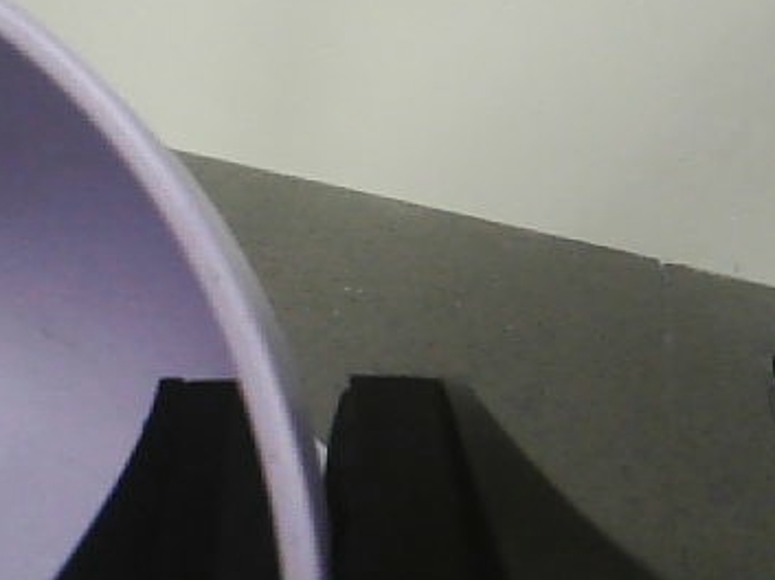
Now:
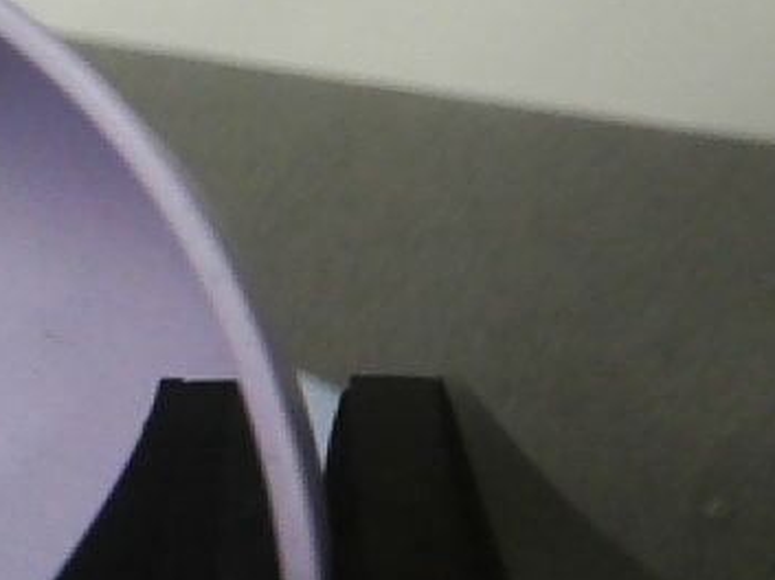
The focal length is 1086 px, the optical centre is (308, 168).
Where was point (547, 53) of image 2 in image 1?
[439, 163]
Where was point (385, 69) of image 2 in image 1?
[302, 166]
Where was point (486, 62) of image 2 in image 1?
[388, 166]
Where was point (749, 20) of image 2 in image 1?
[599, 148]
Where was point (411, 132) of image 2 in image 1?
[324, 218]
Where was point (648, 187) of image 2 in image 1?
[516, 274]
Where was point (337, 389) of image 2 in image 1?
hidden
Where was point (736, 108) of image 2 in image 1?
[587, 219]
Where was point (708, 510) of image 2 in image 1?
hidden
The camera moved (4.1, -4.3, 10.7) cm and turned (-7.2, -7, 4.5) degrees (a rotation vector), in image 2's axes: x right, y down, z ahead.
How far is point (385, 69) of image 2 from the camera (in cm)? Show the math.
In image 1: (302, 166)
Lens distortion: small
With the camera's turn undone = (302, 166) rotated by (7.2, 7, -4.5) degrees = (430, 23)
Parallax in y = 23 − 69 = -46 px
Pixels from centre = 23 − 168 = -145 px
Depth = (focal length × move down − pixels from centre × move ahead) / parallax = (1086 × (-4.3) − (-145) × 10.7) / (-46) = (-4669.8 − (-1551.5)) / (-46) = -3118.3 / (-46) = 67.8 cm
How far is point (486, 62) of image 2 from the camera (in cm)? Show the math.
In image 1: (388, 166)
Lens distortion: small
With the camera's turn undone = (388, 166) rotated by (7.2, 7, -4.5) degrees = (519, 16)
Parallax in y = 16 − 62 = -46 px
Pixels from centre = 16 − 168 = -152 px
Depth = (focal length × move down − pixels from centre × move ahead) / parallax = (1086 × (-4.3) − (-152) × 10.7) / (-46) = (-4669.8 − (-1626.4)) / (-46) = -3043.4 / (-46) = 66.2 cm
